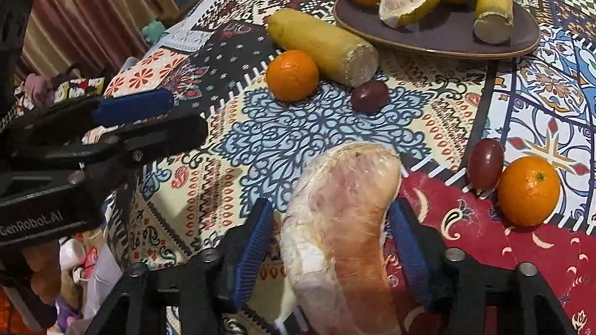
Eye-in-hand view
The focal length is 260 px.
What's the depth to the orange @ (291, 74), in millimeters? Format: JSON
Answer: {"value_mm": 163}
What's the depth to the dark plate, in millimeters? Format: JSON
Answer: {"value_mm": 192}
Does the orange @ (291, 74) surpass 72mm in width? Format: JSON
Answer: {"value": false}
